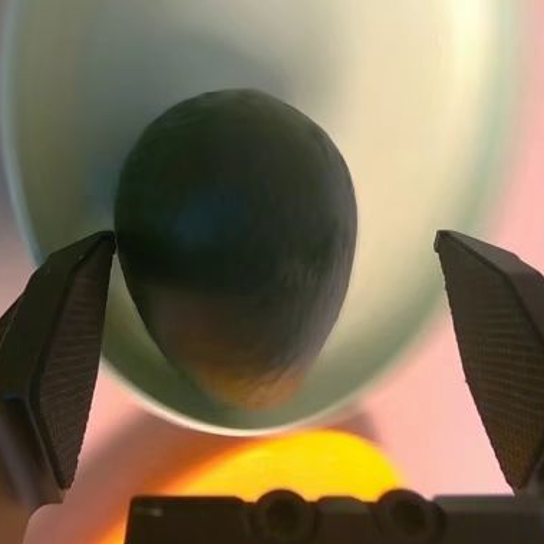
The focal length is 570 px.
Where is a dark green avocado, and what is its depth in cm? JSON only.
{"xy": [236, 241], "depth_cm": 10.6}
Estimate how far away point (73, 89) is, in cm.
13.0
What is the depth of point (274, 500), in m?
0.064
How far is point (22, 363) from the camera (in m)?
0.084
